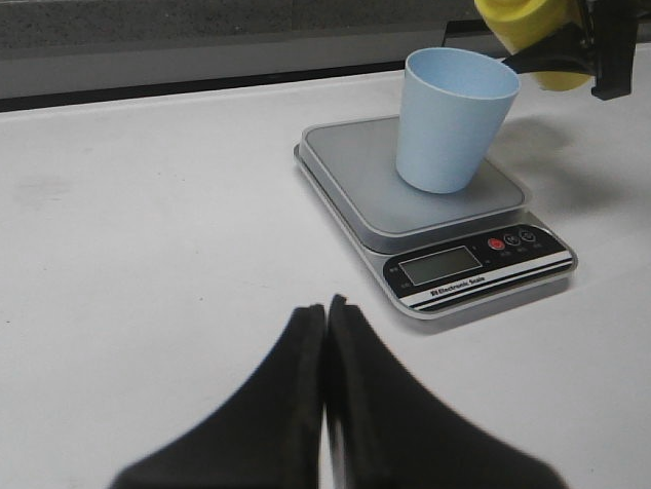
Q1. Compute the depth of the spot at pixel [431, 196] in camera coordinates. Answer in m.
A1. 0.367 metres

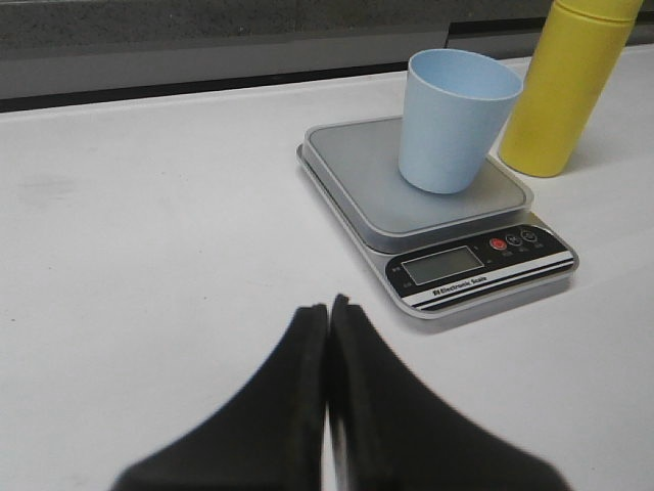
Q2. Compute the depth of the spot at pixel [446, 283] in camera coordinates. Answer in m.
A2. 0.326 metres

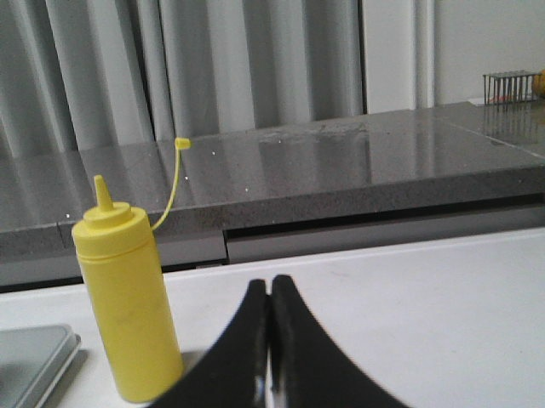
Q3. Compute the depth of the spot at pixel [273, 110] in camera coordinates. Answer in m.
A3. 1.211 metres

